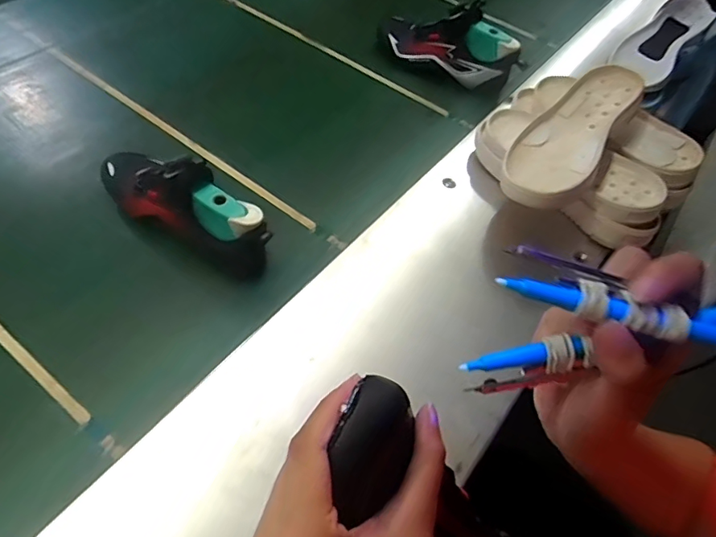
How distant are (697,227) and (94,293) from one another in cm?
77.6

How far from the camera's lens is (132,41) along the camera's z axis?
2.621ft

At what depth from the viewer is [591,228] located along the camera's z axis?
1.942ft

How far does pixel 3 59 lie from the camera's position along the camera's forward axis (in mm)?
755

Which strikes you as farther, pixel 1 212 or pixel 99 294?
pixel 1 212

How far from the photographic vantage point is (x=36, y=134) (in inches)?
26.94

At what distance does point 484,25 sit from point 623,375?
66.2cm

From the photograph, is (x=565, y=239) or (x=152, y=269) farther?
(x=565, y=239)

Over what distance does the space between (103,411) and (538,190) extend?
476 millimetres

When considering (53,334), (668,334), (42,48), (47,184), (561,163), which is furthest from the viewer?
(42,48)

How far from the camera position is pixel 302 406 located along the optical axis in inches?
17.80

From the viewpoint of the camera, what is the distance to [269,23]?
0.860 m

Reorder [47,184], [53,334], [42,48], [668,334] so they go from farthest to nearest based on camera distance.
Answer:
[42,48], [47,184], [53,334], [668,334]

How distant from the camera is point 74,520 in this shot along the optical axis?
411 millimetres

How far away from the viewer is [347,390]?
23.1 centimetres

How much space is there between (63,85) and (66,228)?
268mm

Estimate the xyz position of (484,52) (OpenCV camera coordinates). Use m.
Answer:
(0.191, -0.326, 0.768)

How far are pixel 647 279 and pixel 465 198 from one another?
430mm

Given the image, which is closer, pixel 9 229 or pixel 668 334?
pixel 668 334

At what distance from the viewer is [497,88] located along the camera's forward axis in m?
0.788

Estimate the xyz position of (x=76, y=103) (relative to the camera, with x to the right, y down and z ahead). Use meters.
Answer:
(-0.395, -0.233, 0.716)

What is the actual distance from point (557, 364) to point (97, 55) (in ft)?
2.668

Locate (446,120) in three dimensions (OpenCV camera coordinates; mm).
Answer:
(133, -223, 769)
